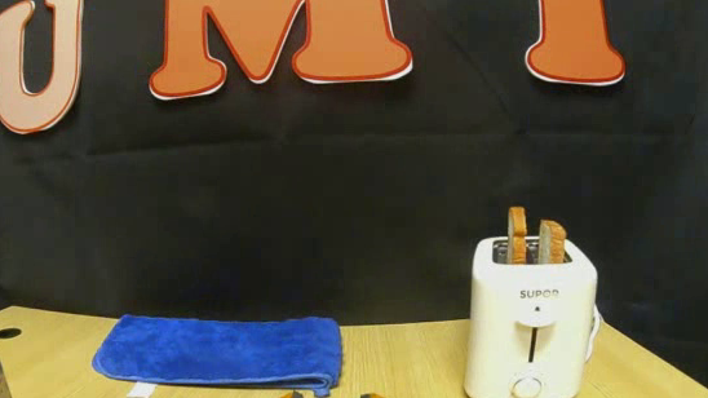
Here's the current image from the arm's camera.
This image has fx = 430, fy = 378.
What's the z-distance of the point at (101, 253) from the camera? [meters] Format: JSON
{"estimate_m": 0.577}
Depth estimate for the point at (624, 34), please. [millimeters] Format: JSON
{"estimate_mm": 445}
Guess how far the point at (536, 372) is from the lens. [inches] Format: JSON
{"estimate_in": 12.5}
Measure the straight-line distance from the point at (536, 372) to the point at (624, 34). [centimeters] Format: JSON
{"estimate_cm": 50.6}
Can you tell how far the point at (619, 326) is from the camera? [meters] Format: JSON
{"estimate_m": 0.541}
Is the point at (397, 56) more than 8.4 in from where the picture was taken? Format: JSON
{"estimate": true}
